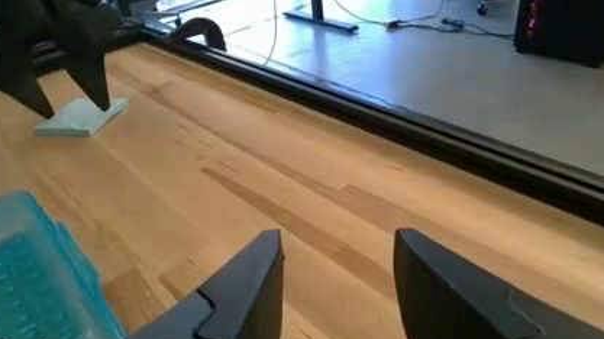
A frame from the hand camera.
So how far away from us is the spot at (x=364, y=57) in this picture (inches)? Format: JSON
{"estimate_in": 113.4}

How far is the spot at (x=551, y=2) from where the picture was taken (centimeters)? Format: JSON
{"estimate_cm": 248.5}

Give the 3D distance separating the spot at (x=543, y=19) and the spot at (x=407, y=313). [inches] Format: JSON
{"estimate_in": 114.6}

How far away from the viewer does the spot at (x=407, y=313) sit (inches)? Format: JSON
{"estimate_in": 3.8}

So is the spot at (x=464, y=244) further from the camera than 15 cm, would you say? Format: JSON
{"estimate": true}

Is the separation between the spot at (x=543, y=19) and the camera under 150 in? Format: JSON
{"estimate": true}

